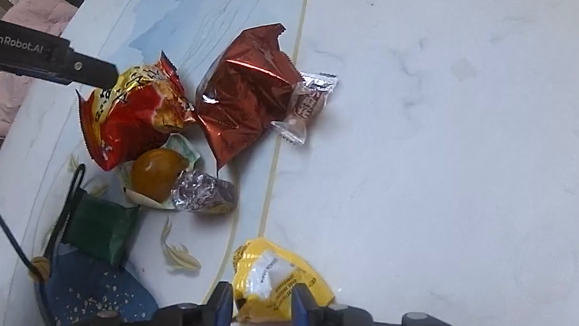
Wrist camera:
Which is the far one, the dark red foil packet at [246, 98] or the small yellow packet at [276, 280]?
The dark red foil packet.
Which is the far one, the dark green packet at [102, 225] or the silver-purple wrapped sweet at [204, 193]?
The dark green packet.
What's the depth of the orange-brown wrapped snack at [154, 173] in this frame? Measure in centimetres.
Approximately 25.6cm.
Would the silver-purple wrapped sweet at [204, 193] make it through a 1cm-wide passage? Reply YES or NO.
NO.
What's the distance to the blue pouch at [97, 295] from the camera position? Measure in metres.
Approximately 0.271m.
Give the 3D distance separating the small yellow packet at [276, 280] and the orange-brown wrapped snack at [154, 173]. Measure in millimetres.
Approximately 157mm.
